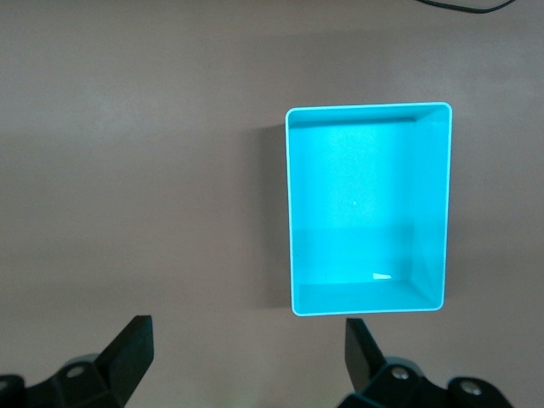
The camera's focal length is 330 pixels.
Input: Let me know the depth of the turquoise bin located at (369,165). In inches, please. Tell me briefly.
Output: The estimated depth of the turquoise bin located at (369,165) from the camera is 22.6 in.
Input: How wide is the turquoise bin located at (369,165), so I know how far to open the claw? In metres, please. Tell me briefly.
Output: The width across the turquoise bin located at (369,165) works out to 0.252 m.
